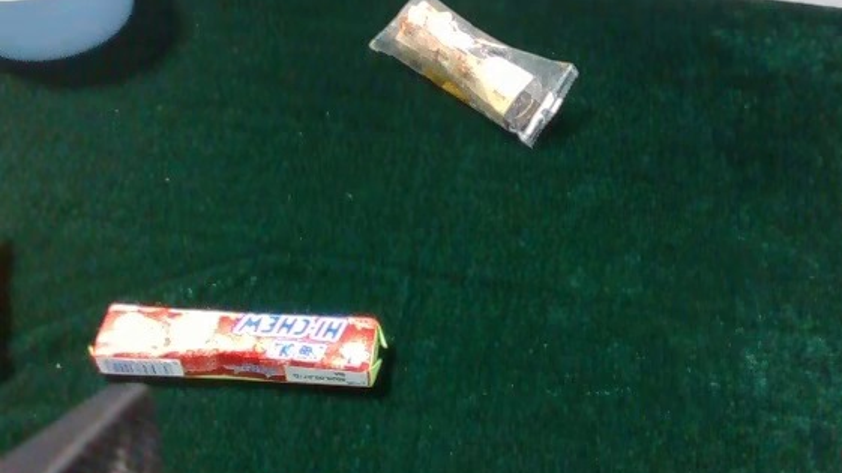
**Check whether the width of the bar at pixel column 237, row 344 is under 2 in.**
yes

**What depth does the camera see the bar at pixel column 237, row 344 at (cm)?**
I'd say 41.8 cm.

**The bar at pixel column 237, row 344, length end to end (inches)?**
5.1 in end to end.

